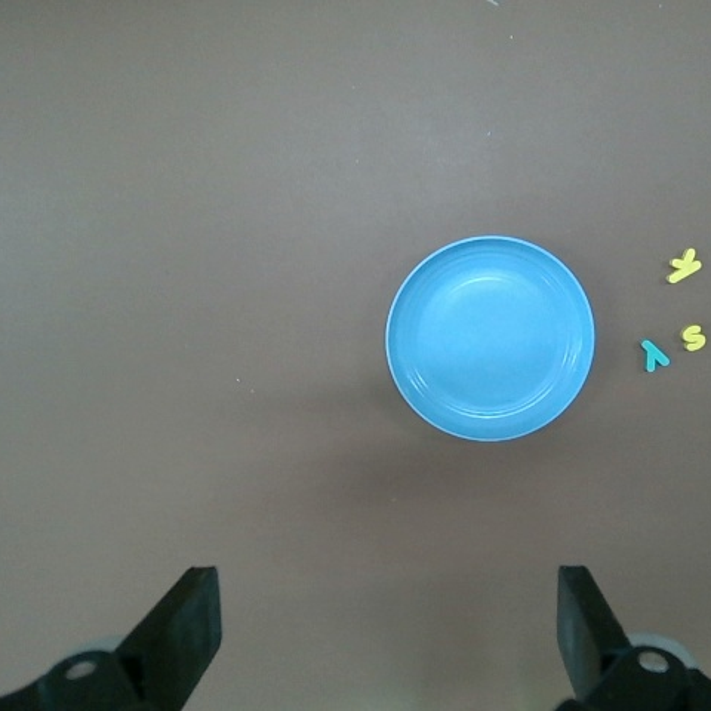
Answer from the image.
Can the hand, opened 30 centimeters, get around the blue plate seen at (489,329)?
yes
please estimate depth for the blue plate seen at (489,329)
56.1 centimeters
